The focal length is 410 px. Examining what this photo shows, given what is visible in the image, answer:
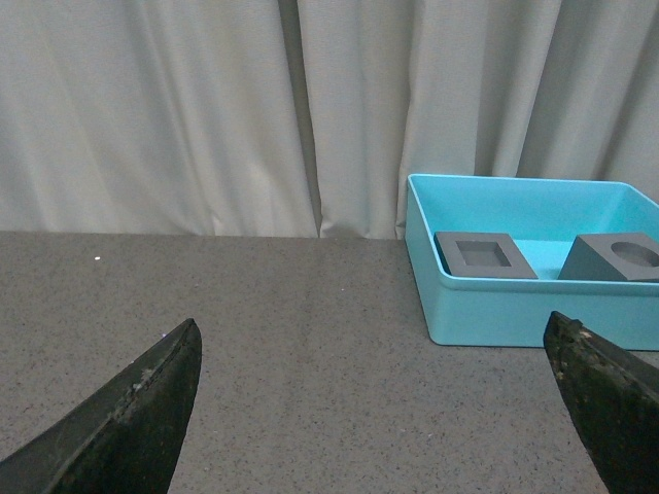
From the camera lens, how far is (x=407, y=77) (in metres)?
0.522

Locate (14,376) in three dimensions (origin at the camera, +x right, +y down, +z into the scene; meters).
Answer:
(-0.313, 0.122, 0.406)

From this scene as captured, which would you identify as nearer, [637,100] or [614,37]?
[614,37]

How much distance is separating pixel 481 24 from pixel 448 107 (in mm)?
97

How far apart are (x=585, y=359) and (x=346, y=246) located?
0.532 m

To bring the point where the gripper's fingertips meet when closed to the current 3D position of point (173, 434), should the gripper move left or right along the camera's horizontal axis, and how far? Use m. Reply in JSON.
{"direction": "left", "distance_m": 0.042}

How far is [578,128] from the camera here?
22.00 inches

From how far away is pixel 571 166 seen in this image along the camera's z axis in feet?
1.945

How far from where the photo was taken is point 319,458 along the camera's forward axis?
34.5 centimetres

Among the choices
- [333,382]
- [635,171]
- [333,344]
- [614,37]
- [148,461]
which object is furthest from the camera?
[635,171]

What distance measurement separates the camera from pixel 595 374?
0.082 meters

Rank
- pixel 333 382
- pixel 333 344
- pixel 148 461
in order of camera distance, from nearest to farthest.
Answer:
pixel 148 461
pixel 333 382
pixel 333 344

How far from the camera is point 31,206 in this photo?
60.4 cm

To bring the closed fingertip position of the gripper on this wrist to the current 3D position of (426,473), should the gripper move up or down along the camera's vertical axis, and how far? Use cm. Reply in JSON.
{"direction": "down", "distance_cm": 16.4}

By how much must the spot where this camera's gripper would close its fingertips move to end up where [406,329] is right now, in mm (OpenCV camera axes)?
(79, 70, 372)

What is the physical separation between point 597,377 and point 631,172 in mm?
678

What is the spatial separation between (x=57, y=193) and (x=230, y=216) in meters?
0.251

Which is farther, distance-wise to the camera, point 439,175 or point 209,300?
point 439,175

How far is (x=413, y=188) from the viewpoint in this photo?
1.781 feet

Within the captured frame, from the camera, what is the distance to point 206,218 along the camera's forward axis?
0.621 m

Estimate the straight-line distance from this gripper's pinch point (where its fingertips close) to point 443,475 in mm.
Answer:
298

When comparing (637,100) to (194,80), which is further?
(637,100)

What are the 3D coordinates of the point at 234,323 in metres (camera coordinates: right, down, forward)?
(-0.109, 0.081, 0.475)

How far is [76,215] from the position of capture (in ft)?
2.013

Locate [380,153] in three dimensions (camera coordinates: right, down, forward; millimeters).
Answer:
(72, -140, 577)

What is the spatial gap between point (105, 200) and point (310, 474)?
48.5 cm

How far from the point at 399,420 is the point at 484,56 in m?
0.437
